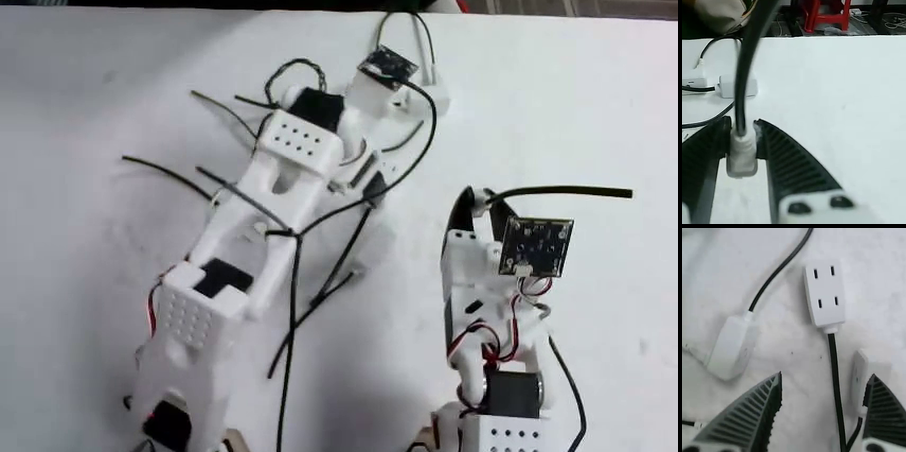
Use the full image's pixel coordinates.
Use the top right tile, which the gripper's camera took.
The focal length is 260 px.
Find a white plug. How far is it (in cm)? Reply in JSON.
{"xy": [739, 155], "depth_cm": 12.1}
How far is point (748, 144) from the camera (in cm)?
11.8
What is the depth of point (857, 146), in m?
0.292
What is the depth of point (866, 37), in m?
0.475
